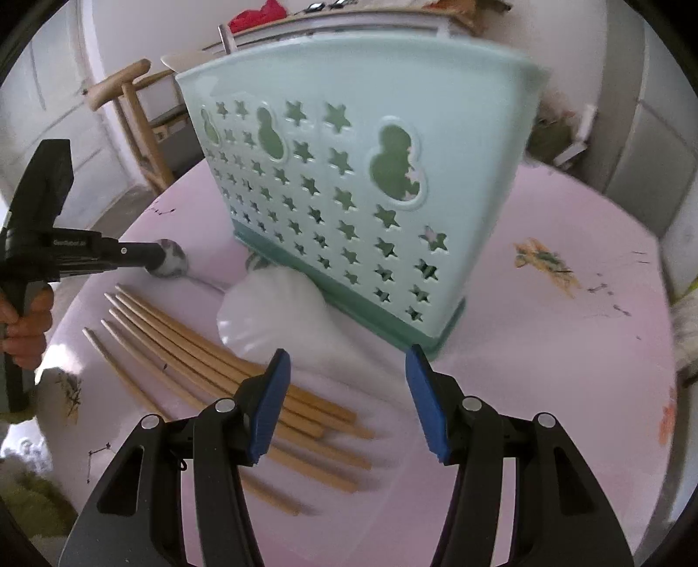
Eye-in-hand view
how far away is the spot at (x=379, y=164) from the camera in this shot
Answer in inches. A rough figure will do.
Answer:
The camera is 3 inches from the spot at (x=379, y=164).
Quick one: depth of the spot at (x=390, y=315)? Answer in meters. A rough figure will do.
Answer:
About 0.15 meters from the camera.
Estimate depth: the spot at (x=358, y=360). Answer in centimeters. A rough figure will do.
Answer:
Depth: 14 centimeters.
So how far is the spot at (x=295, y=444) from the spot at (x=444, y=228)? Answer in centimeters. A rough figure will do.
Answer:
Approximately 12 centimeters.
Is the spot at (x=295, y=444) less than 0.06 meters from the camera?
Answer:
No
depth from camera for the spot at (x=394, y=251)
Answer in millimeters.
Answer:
114 millimeters from the camera.
